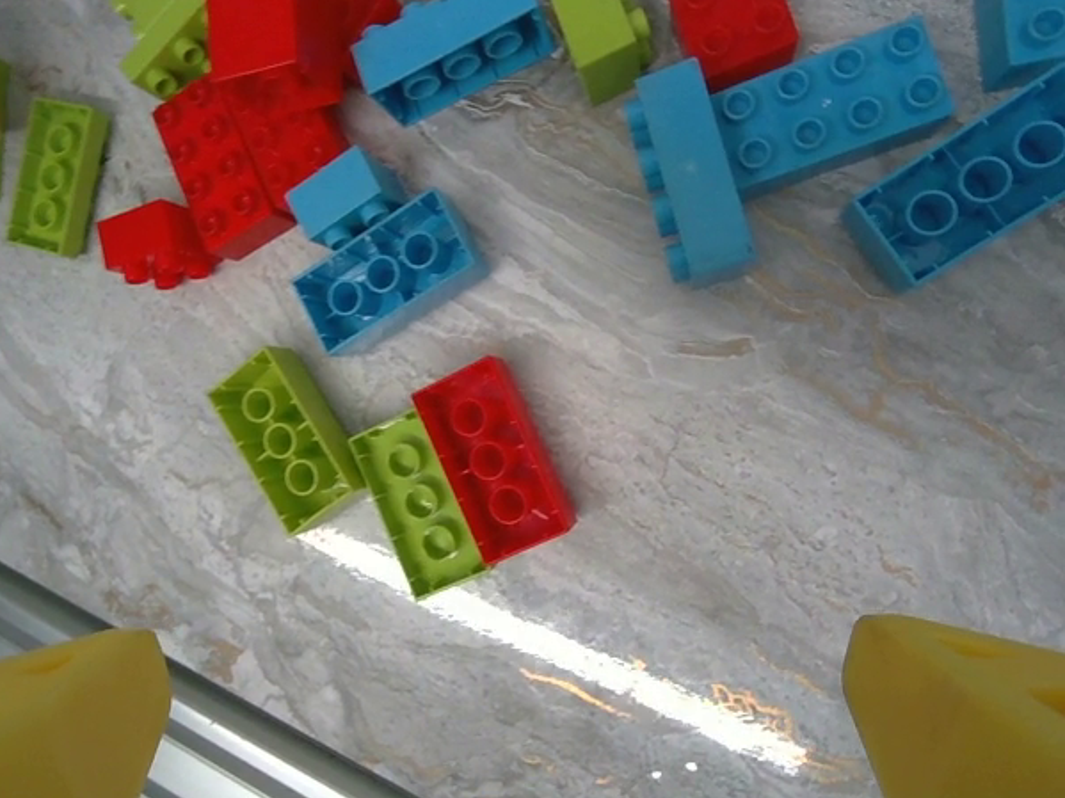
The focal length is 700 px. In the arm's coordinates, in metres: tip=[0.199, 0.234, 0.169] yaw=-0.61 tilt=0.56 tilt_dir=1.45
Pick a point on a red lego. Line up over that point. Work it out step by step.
Red lego: at (735, 23)
Where the gripper would land: (629, 515)
Error right in the picture ≈ 0.040 m
Error up in the picture ≈ 0.156 m
Picture right, in the arm's axes = (cos(yaw), sin(yaw)) = (cos(-0.61), sin(-0.61)) = (0.820, -0.573)
Picture up, in the arm's axes = (-sin(yaw), cos(yaw)) = (0.573, 0.820)
Move = error right * picture right + error up * picture up = 0.040 * (0.820, -0.573) + 0.156 * (0.573, 0.820) = (0.122, 0.105) m
New position = tip + move = (0.199, 0.234) + (0.122, 0.105) = (0.321, 0.339) m
Distance to move = sqrt(0.122^2 + 0.105^2) = 0.161 m
Already lined up (within 0.02 m)? 0.161 >= 0.02, so no
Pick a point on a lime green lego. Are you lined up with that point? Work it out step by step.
Lime green lego: at (605, 27)
Where the gripper would land: (629, 515)
Error right in the picture ≈ 0.001 m
Error up in the picture ≈ 0.154 m
Picture right, in the arm's axes = (cos(yaw), sin(yaw)) = (cos(-0.61), sin(-0.61)) = (0.820, -0.573)
Picture up, in the arm's axes = (-sin(yaw), cos(yaw)) = (0.573, 0.820)
Move = error right * picture right + error up * picture up = 0.001 * (0.820, -0.573) + 0.154 * (0.573, 0.820) = (0.089, 0.126) m
New position = tip + move = (0.199, 0.234) + (0.089, 0.126) = (0.288, 0.360) m
Distance to move = sqrt(0.089^2 + 0.126^2) = 0.154 m
Lined up (within 0.02 m)? 0.154 >= 0.02, so no
